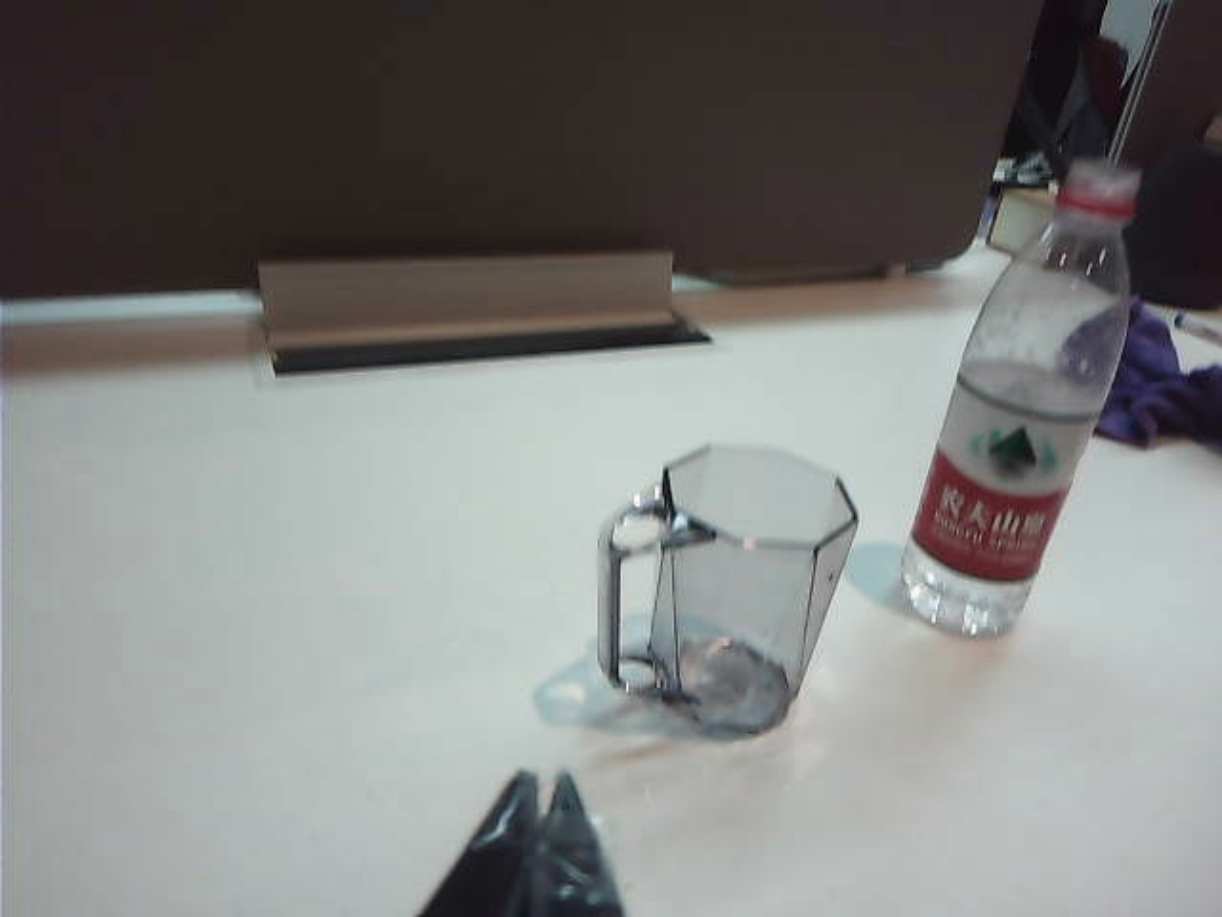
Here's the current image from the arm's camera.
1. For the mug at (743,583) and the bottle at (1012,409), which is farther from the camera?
bottle
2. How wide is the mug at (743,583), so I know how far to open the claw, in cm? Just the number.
9.8
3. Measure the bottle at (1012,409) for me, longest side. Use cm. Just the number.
23.0
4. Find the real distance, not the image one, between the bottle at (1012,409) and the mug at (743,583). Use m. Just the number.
0.159
